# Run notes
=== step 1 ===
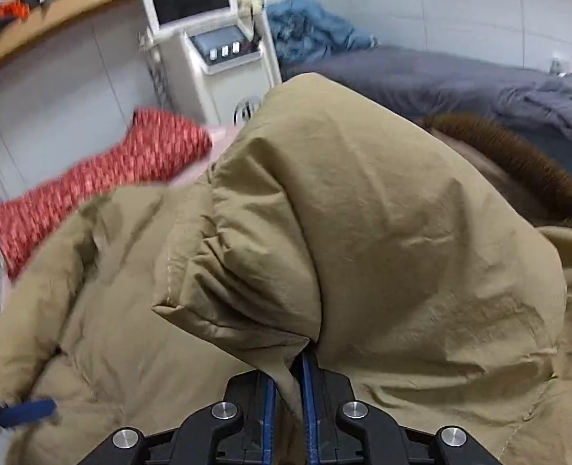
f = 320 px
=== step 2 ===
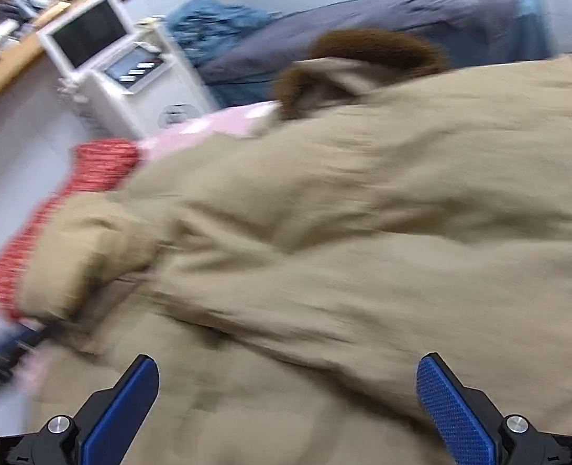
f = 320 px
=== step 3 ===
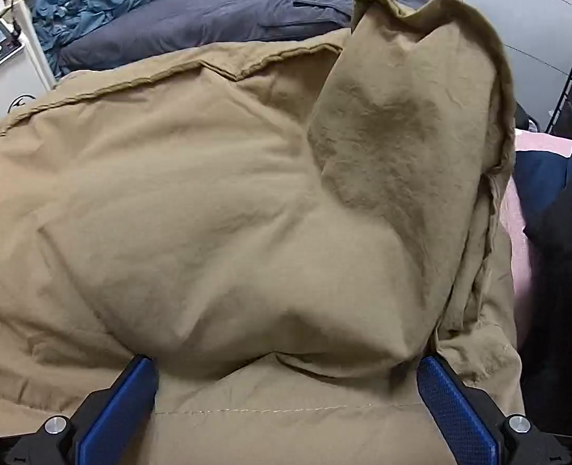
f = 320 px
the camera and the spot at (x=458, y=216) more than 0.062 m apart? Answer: Yes
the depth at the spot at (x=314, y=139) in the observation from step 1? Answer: 0.099 m
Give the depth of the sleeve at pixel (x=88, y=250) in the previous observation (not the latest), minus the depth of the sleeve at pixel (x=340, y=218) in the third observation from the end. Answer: 0.138 m
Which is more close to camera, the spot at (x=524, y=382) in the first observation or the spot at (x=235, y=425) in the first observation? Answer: The spot at (x=235, y=425) in the first observation
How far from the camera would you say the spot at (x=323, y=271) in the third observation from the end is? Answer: 0.099 m
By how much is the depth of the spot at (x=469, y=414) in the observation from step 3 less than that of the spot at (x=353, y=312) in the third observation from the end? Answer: 0.037 m
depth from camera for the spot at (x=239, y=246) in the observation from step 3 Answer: 0.099 m
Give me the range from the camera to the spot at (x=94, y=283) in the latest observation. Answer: 0.095 m
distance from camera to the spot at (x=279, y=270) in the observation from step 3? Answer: 0.095 m
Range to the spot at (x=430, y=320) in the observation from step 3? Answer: 0.088 m
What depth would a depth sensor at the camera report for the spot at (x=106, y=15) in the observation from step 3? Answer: 1.101 m
